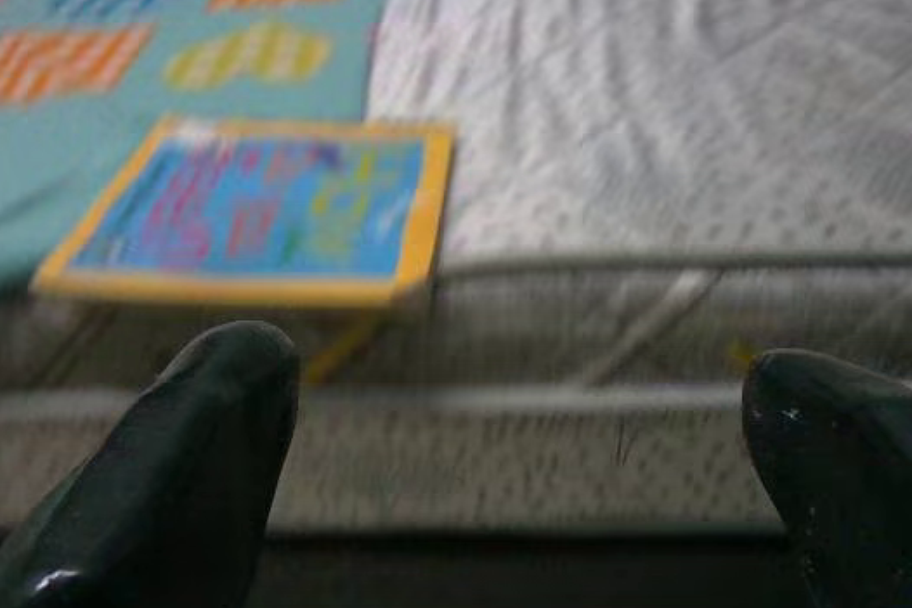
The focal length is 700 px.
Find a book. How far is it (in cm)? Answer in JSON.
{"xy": [255, 212], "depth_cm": 37.4}
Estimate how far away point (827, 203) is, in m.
0.374
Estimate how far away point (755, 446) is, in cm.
9.6
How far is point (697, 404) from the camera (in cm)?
36.3
